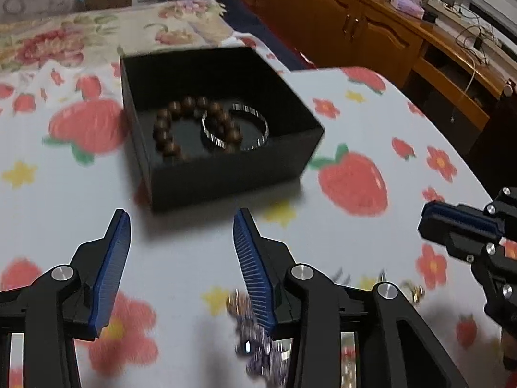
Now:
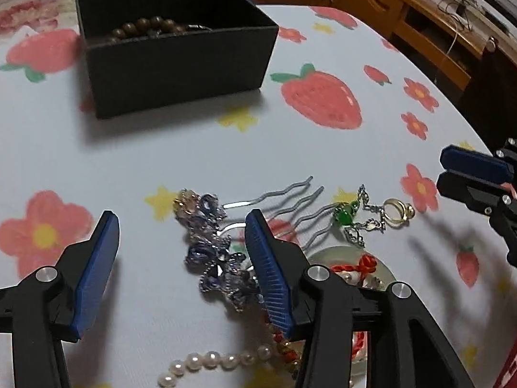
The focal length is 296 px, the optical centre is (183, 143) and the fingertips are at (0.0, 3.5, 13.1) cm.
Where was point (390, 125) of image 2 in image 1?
[411, 205]
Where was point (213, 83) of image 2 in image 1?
[260, 180]
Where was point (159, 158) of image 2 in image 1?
[211, 256]
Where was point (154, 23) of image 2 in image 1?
[200, 105]
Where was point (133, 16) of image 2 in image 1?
[178, 93]
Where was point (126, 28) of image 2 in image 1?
[172, 109]
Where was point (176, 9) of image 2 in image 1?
[219, 84]
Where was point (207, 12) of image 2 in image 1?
[249, 88]
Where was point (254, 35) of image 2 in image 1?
[302, 141]
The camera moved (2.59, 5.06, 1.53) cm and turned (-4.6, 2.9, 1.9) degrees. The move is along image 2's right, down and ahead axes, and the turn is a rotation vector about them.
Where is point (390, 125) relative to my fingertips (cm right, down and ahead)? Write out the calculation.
Match in image 1: (411, 205)
Lens distortion: too large to triangulate
Depth ≈ 21.7 cm
Right of the camera ≈ 18.5 cm
Down from the camera ≈ -1.6 cm
From the fingertips = (right, down, depth) - fingertips = (18.5, -1.6, 21.7) - (0.0, 3.5, 13.1) = (18.5, -5.1, 8.6) cm
Would closing now pinch that exact spot? no
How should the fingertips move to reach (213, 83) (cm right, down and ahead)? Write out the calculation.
Match in image 1: (260, 180)
Lens distortion: small
With the camera's turn undone = (260, 180) rotated by (4.6, -2.9, -1.9) degrees = (245, 153)
Disparity in y = 153 - 83 = 70 px
Pixels from centre = 153 - 143 = 10 px
Depth = (focal length · move down - pixels from centre · move ahead) / disparity = (296 · 5.06 - 10 · 1.53) / 70 = (1497.76 - 15.3) / 70 = 1482.46 / 70 = 21.2 cm
Right of the camera = (x - centre x) · depth / focal length = (213 - 183) · 21.2 / 296 = 2.1 cm
Down from the camera = (y - centre y) · depth / focal length = (83 - 143) · 21.2 / 296 = -4.3 cm
From the fingertips = (right, down, depth) - fingertips = (2.1, -4.3, 21.2) - (0.0, 3.5, 13.1) = (2.1, -7.8, 8.1) cm
Would closing now pinch that exact spot? no
